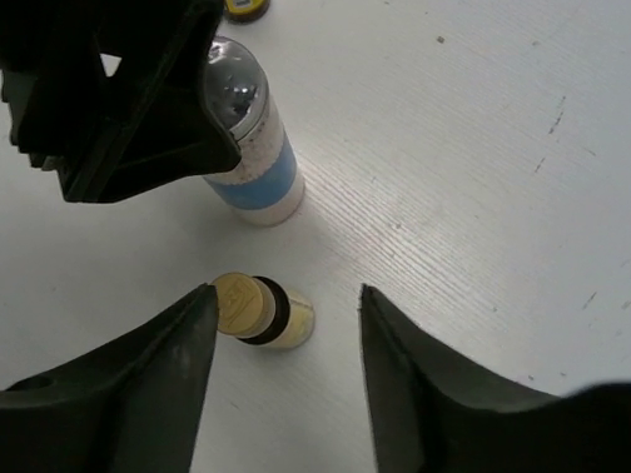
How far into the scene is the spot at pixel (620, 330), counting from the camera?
34.1 centimetres.

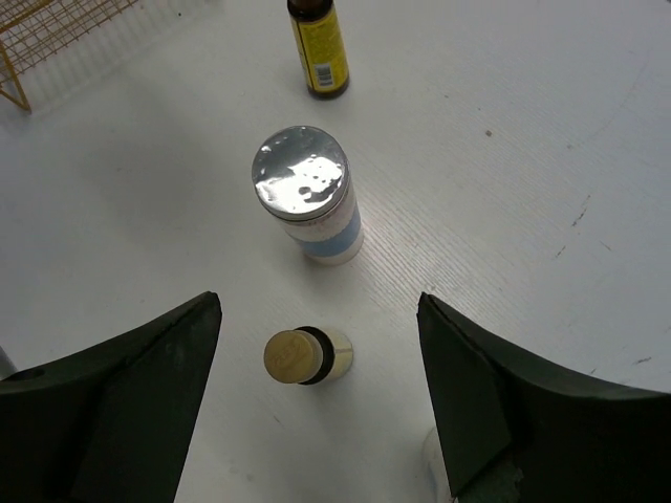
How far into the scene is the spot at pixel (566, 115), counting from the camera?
38.3 centimetres.

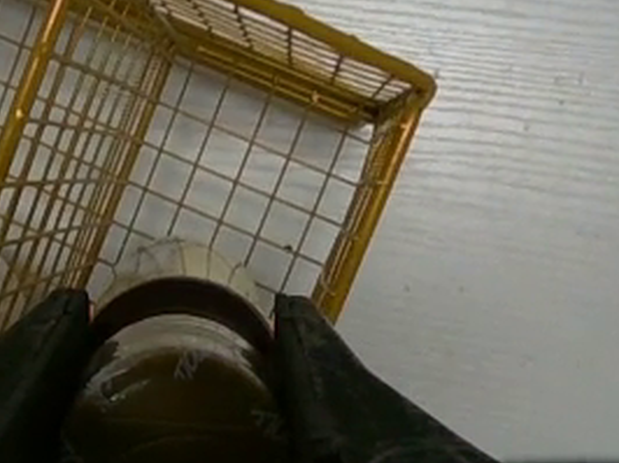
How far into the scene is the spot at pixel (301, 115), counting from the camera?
31.6 centimetres.

